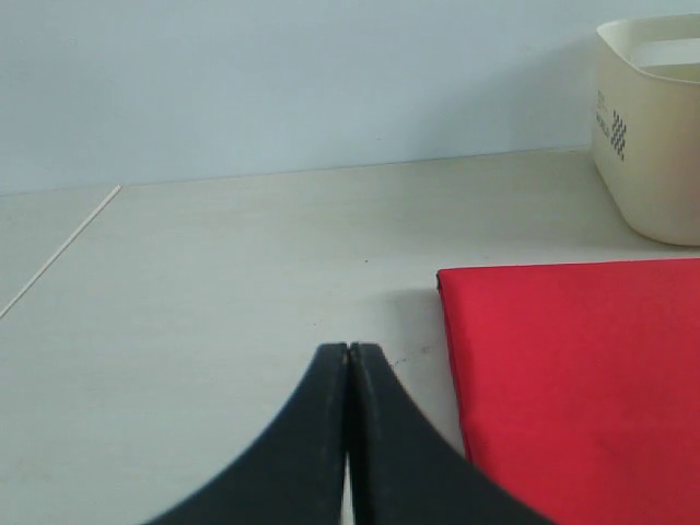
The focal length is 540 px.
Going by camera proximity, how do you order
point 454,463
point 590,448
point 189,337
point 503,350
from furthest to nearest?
1. point 189,337
2. point 503,350
3. point 590,448
4. point 454,463

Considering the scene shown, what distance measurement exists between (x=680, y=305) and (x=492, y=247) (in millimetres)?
159

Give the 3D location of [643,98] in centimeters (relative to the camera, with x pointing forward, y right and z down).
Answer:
(43.6, 23.7, -11.2)

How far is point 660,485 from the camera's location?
0.270 m

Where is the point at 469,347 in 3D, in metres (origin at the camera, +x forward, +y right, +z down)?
(0.362, 0.082, 0.073)

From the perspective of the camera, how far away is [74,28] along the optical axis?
61.5cm

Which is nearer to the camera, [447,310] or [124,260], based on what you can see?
[447,310]

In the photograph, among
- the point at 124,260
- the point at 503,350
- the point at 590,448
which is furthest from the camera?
the point at 124,260

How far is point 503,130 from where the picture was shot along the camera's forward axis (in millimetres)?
652

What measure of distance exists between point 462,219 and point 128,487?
0.373 m

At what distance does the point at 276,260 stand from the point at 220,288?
0.196 ft

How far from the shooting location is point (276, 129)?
0.668 metres

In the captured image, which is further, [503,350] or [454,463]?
[503,350]

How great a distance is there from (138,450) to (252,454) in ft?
1.048

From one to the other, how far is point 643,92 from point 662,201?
0.299 feet

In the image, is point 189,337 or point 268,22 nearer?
point 189,337

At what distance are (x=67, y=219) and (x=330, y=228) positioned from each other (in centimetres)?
33.7

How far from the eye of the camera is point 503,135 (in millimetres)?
656

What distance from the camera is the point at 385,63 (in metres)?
0.616

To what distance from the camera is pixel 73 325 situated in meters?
0.473

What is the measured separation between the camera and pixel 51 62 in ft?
2.095

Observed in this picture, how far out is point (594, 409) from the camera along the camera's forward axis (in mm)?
313

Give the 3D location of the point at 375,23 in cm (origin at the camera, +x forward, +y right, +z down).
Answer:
(59.2, 3.0, -23.5)
